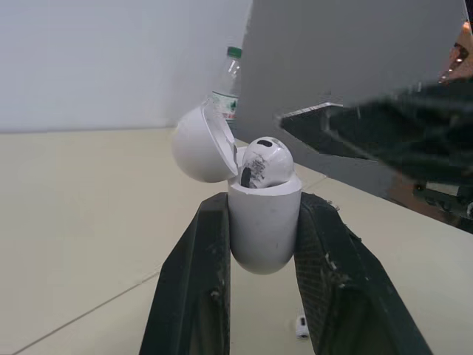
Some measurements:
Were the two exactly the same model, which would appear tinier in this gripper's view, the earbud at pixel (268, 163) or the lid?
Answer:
the lid
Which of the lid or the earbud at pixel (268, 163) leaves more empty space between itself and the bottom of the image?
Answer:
the lid
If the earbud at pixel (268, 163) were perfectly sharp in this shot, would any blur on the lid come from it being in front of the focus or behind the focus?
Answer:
behind the focus
